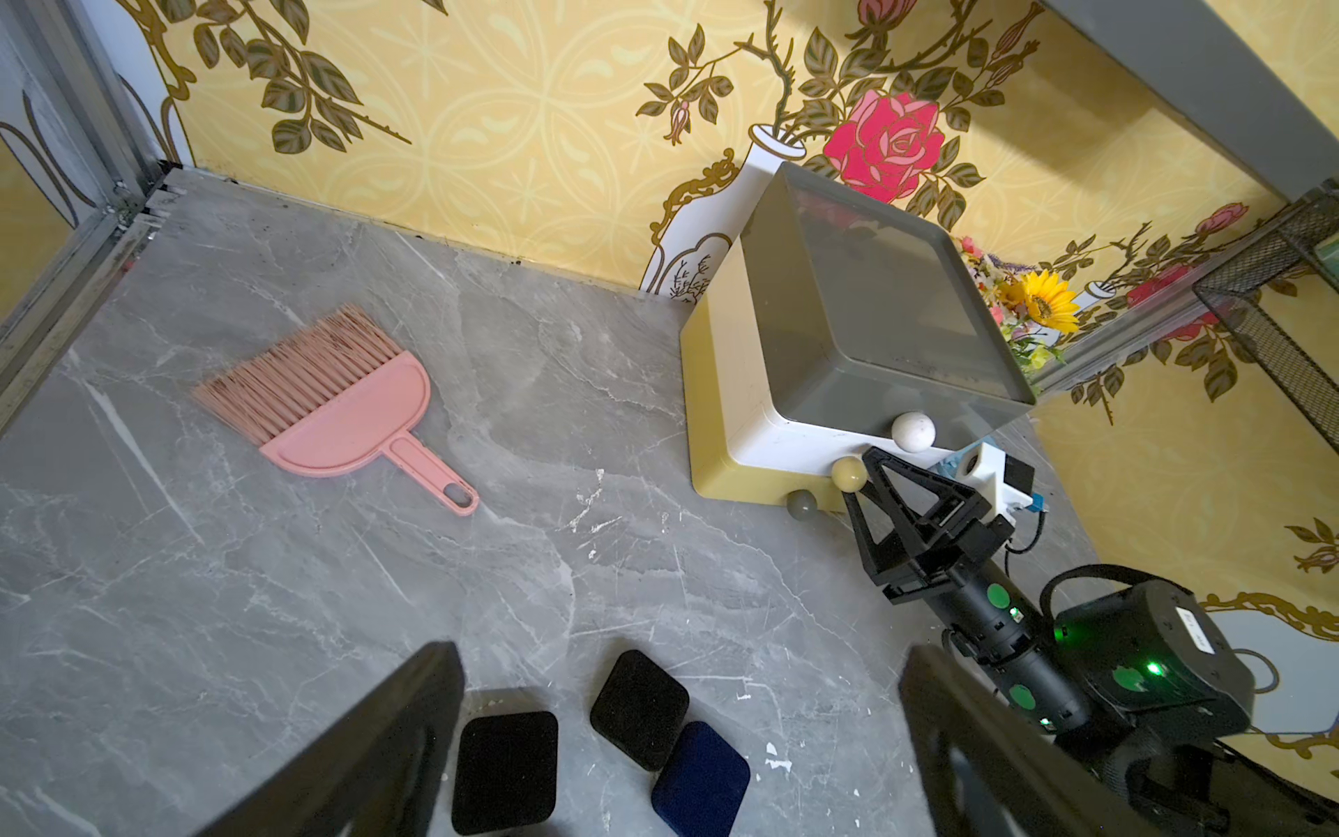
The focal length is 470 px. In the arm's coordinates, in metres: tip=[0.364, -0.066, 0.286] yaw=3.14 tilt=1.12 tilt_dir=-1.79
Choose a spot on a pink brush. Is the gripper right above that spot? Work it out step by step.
Pink brush: pixel (341, 411)
Spot straight below the gripper: (508, 724)
Error right in the picture ≈ -0.158 m
Error up in the picture ≈ 0.187 m
Picture right, in the arm's axes = (cos(yaw), sin(yaw)) = (cos(3.14), sin(3.14)) = (-1.000, 0.002)
Picture up, in the arm's axes = (-sin(yaw), cos(yaw)) = (-0.002, -1.000)
Move = error right × picture right + error up × picture up = -0.158 × (-1.000, 0.002) + 0.187 × (-0.002, -1.000) = (0.158, -0.187) m
New position = tip + move = (0.364, -0.066) + (0.158, -0.187) = (0.522, -0.253) m
Distance to move = √(0.158² + (-0.187)²) = 0.245 m
Lined up (within 0.02 m)? 0.245 ≥ 0.02, so no
